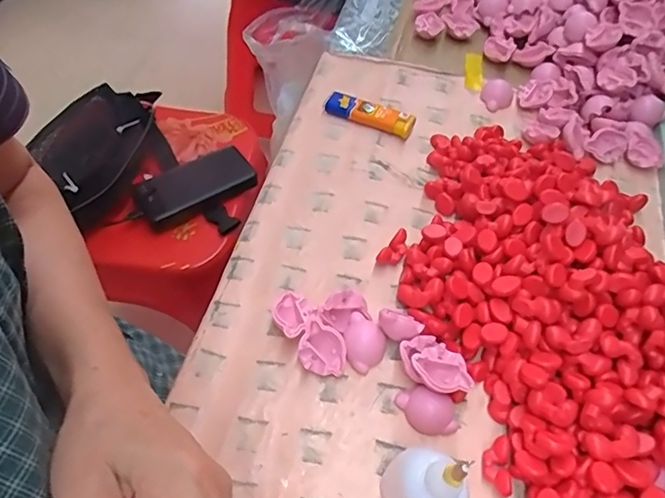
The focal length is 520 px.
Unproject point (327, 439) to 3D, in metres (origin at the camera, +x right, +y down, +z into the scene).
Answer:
(-0.003, 0.111, 0.303)

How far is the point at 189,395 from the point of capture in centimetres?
31.4

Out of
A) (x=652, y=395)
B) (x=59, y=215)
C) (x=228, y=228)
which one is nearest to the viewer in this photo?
(x=652, y=395)

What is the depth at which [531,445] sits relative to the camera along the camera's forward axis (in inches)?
11.16

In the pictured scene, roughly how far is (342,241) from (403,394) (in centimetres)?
12.1

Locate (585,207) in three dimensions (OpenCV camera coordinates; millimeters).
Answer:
(169, -27, 345)

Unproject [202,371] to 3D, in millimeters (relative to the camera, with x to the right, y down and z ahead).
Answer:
(-82, 76, 324)

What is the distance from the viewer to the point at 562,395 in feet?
0.999

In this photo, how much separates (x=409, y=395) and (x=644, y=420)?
0.442 ft

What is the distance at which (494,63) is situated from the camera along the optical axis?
0.515 meters

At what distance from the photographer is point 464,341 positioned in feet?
1.072

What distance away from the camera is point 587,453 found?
28.3 centimetres

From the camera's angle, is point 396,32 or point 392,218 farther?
point 396,32

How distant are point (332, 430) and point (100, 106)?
620mm

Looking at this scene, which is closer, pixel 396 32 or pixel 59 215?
pixel 59 215

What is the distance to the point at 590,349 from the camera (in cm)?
30.9

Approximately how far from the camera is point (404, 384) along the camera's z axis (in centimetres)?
32.3

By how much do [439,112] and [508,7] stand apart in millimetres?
174

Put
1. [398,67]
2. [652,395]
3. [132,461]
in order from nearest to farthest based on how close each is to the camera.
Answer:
[132,461], [652,395], [398,67]

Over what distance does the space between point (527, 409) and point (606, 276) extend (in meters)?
0.093

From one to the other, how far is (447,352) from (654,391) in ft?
0.380

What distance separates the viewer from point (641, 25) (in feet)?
1.608

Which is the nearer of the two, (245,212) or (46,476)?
(46,476)
